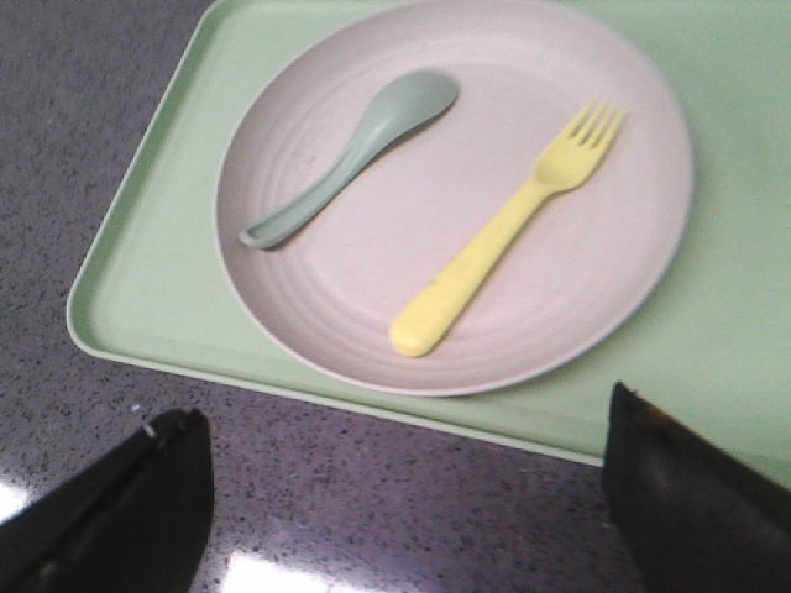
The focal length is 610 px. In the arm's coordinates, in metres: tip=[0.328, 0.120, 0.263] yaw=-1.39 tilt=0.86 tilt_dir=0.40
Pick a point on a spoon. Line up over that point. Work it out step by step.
Spoon: pixel (418, 95)
Where the gripper would land: (501, 524)
Gap right in the image ≈ -0.019 m
Gap up in the image ≈ 0.206 m
Image right, in the arm's axes = (cos(yaw), sin(yaw)) = (cos(-1.39), sin(-1.39)) = (0.180, -0.984)
Image up, in the arm's axes = (-sin(yaw), cos(yaw)) = (0.984, 0.180)
Move = gap right · image right + gap up · image up = -0.019 · (0.180, -0.984) + 0.206 · (0.984, 0.180) = (0.199, 0.056) m
New position = tip + move = (0.328, 0.120) + (0.199, 0.056) = (0.527, 0.176) m
Distance to move = √(0.199² + 0.056²) = 0.207 m
Lined up before the move (within 0.02 m)? 0.207 ≥ 0.02, so no
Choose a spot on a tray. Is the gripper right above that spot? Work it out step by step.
Tray: pixel (705, 349)
Where the gripper would land: (501, 524)
Gap right in the image ≈ 0.089 m
Gap up in the image ≈ 0.063 m
Image right, in the arm's axes = (cos(yaw), sin(yaw)) = (cos(-1.39), sin(-1.39)) = (0.180, -0.984)
Image up, in the arm's axes = (-sin(yaw), cos(yaw)) = (0.984, 0.180)
Move = gap right · image right + gap up · image up = 0.089 · (0.180, -0.984) + 0.063 · (0.984, 0.180) = (0.078, -0.076) m
New position = tip + move = (0.328, 0.120) + (0.078, -0.076) = (0.406, 0.044) m
Distance to move = √(0.078² + (-0.076)²) = 0.109 m
Lined up (within 0.02 m)? 0.109 ≥ 0.02, so no
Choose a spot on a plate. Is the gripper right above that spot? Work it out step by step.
Plate: pixel (528, 62)
Where the gripper would land: (501, 524)
Gap right in the image ≈ 0.038 m
Gap up in the image ≈ 0.225 m
Image right, in the arm's axes = (cos(yaw), sin(yaw)) = (cos(-1.39), sin(-1.39)) = (0.180, -0.984)
Image up, in the arm's axes = (-sin(yaw), cos(yaw)) = (0.984, 0.180)
Move = gap right · image right + gap up · image up = 0.038 · (0.180, -0.984) + 0.225 · (0.984, 0.180) = (0.228, 0.003) m
New position = tip + move = (0.328, 0.120) + (0.228, 0.003) = (0.556, 0.123) m
Distance to move = √(0.228² + 0.003²) = 0.228 m
Lined up (within 0.02 m)? 0.228 ≥ 0.02, so no
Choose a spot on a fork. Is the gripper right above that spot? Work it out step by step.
Fork: pixel (575, 153)
Where the gripper would land: (501, 524)
Gap right in the image ≈ 0.053 m
Gap up in the image ≈ 0.165 m
Image right, in the arm's axes = (cos(yaw), sin(yaw)) = (cos(-1.39), sin(-1.39)) = (0.180, -0.984)
Image up, in the arm's axes = (-sin(yaw), cos(yaw)) = (0.984, 0.180)
Move = gap right · image right + gap up · image up = 0.053 · (0.180, -0.984) + 0.165 · (0.984, 0.180) = (0.172, -0.022) m
New position = tip + move = (0.328, 0.120) + (0.172, -0.022) = (0.500, 0.098) m
Distance to move = √(0.172² + (-0.022)²) = 0.173 m
Lined up (within 0.02 m)? 0.173 ≥ 0.02, so no
